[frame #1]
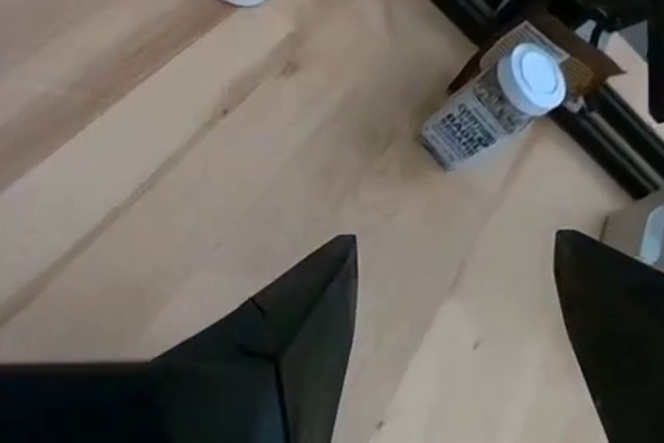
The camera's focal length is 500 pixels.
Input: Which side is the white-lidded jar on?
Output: Right.
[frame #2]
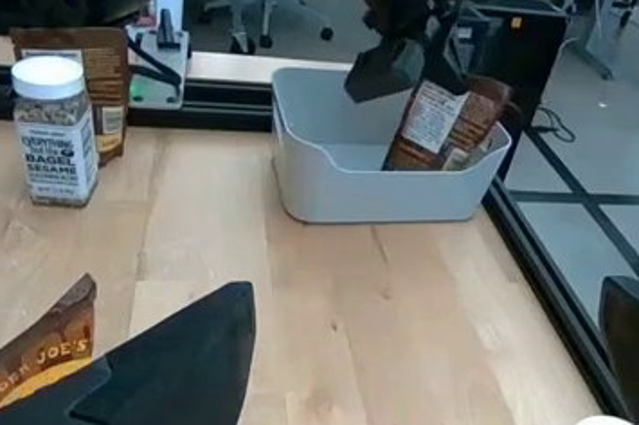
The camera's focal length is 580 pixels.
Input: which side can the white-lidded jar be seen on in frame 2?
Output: Left.
